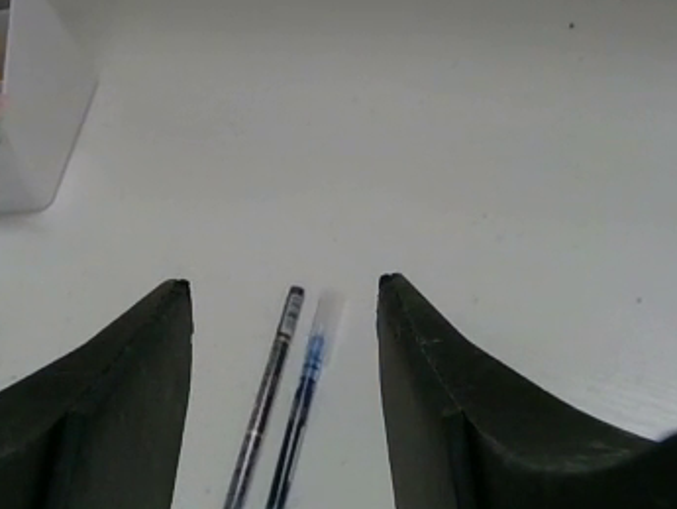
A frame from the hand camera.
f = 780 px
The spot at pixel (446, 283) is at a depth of 462 millimeters.
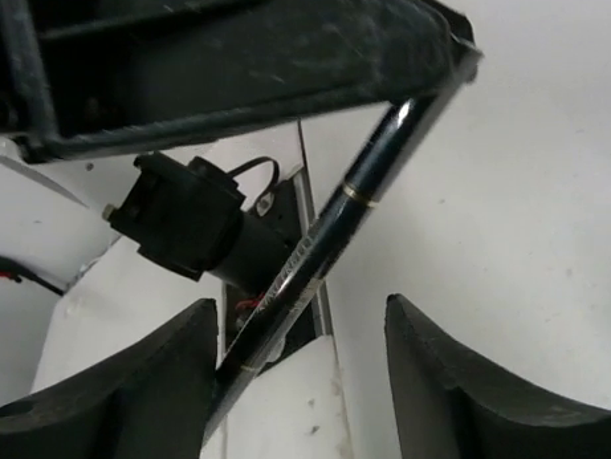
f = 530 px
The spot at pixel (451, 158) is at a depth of 389 millimeters.
